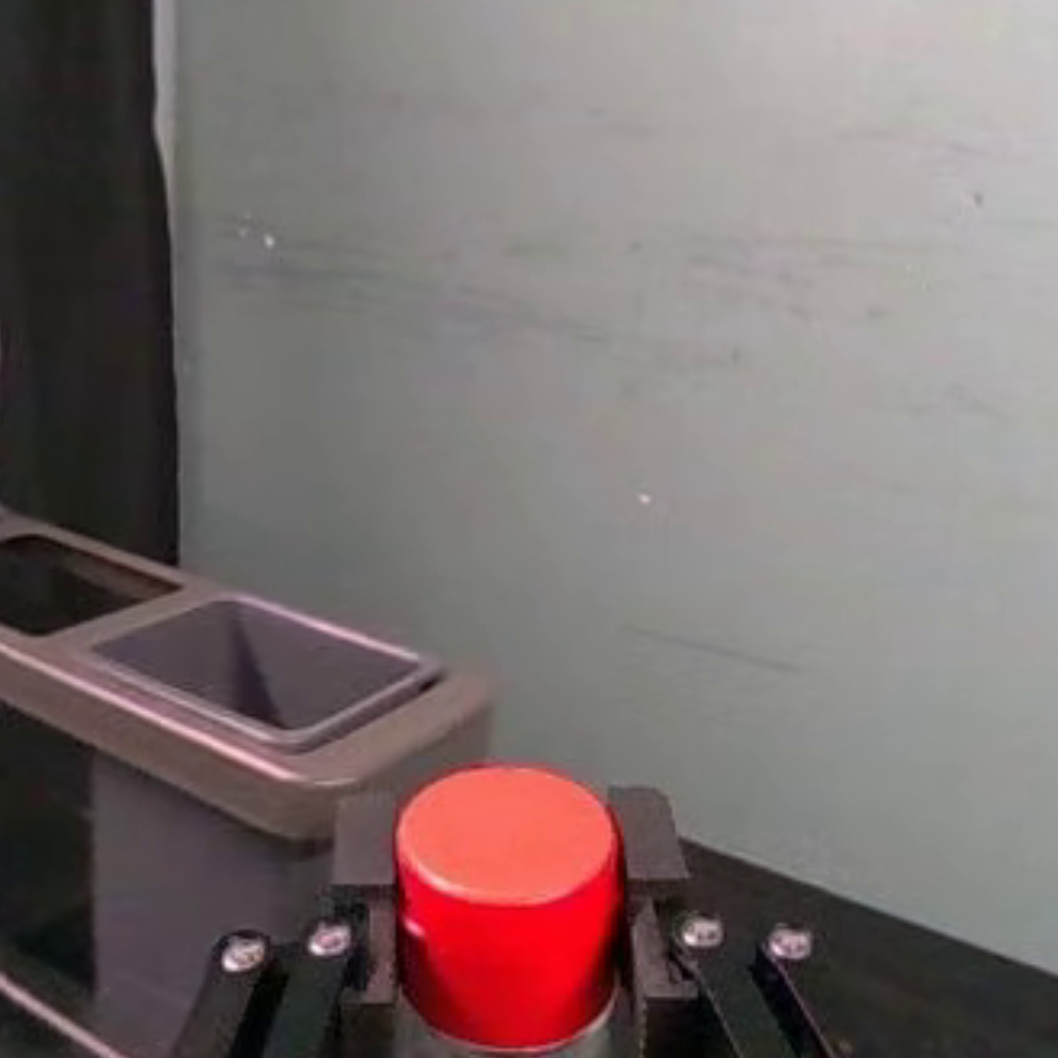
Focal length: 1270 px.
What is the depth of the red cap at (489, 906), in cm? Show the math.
Physical size ≈ 2.4 cm
Opposite edges: (403, 906), (619, 906)
Size in pixels = 619 - 403 = 216 px
Distance from the camera = focal length × physical size / size in pixels = 1270 × 2.4 / 216 = 14.1 cm
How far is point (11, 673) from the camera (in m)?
0.269
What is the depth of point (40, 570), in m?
0.335
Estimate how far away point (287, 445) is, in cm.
97.1
